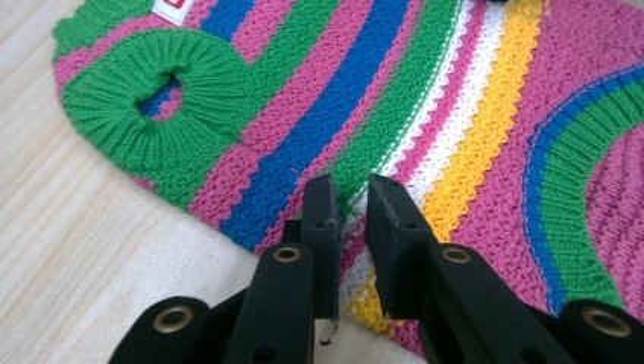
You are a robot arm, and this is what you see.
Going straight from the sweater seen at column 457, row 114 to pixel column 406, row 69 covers 27 millimeters.
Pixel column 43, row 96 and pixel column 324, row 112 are 113 millimeters apart.
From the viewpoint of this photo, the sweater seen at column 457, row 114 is 124 millimeters away.
